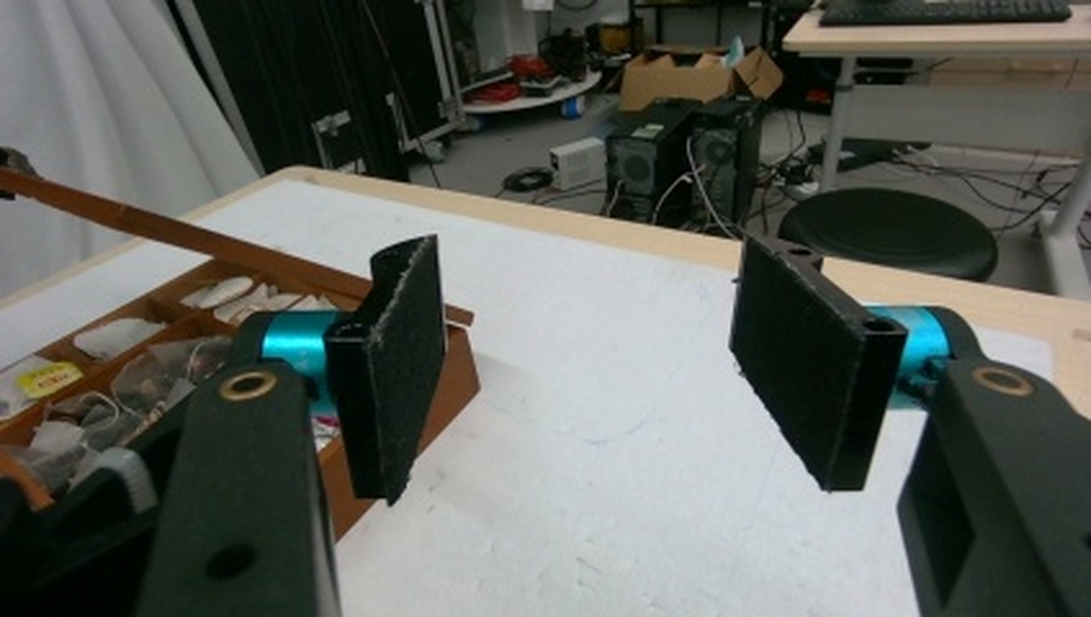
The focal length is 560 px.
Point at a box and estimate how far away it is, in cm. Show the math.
Pixel: (675, 70)
Edges: (624, 80), (778, 67)
Size in pixels = sqrt((778 - 624)**2 + (80 - 67)**2) = 155 px
Physical size ~ 69.0 cm
Distance from the camera = focal length * physical size / size in pixels = 560 * 69.0 / 155 = 249.3 cm
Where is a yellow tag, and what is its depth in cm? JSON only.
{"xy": [39, 381], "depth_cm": 34.0}
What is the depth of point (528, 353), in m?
0.39
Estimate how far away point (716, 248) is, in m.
0.50
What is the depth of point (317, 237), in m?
0.58
